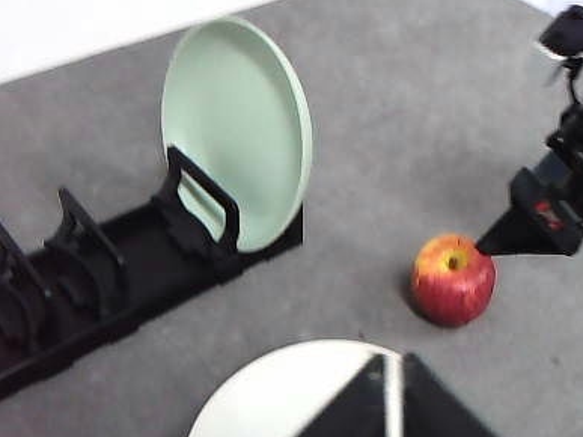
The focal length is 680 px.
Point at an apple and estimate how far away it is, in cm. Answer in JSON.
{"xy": [454, 278], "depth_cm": 55.2}
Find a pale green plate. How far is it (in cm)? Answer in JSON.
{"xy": [234, 100], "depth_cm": 60.7}
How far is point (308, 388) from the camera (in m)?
0.530
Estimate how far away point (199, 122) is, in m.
0.637
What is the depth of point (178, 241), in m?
0.616
